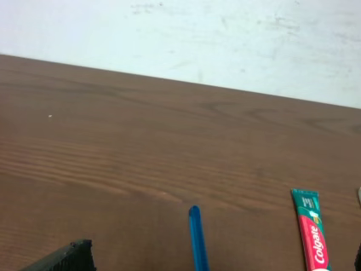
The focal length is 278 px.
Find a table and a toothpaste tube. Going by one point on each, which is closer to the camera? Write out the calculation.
Table: at (116, 153), depth ≈ 37.5 cm
Toothpaste tube: at (313, 244), depth ≈ 28.1 cm
Compare the depths: 28.1 < 37.5
Closer to the camera: toothpaste tube
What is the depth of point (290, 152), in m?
0.437
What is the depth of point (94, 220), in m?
0.285
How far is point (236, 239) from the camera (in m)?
0.291
